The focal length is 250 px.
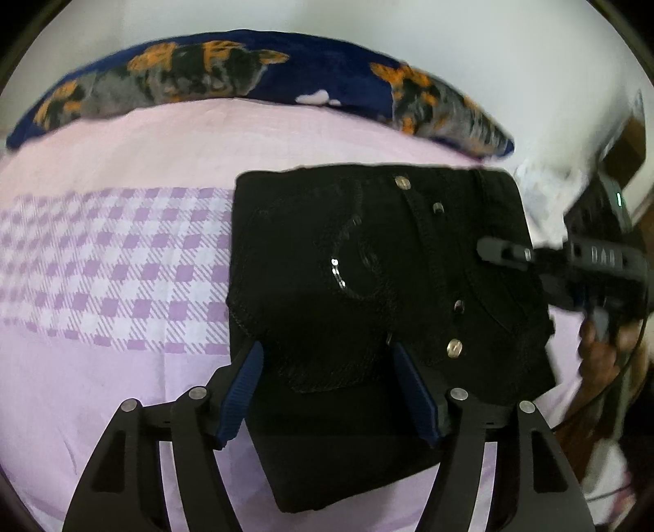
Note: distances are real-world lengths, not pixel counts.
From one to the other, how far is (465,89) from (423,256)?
2.010 feet

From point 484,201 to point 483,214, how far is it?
14 millimetres

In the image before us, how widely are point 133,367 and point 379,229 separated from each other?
0.168m

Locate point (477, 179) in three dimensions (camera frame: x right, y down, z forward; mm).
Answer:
(128, -83, 176)

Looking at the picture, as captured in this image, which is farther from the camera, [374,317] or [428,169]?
[428,169]

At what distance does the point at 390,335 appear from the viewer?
0.428 feet

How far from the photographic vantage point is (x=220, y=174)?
20.1 cm

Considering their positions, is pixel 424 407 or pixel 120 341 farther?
pixel 120 341

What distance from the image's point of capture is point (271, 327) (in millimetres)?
126

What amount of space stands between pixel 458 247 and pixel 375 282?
71mm

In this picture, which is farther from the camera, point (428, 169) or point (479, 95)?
point (479, 95)

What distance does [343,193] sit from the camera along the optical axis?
15.8 centimetres

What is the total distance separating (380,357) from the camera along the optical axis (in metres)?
0.125

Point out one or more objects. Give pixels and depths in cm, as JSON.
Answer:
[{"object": "bed sheet", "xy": [123, 368], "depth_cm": 9.9}, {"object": "black pants", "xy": [368, 278], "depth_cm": 13.9}, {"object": "dark blue blanket", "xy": [254, 78], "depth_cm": 26.3}]

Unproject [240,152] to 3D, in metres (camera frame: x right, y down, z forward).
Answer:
(-0.089, -0.128, 0.227)

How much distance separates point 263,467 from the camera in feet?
0.308

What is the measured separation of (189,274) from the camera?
0.145 metres

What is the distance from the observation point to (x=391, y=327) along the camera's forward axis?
132 mm
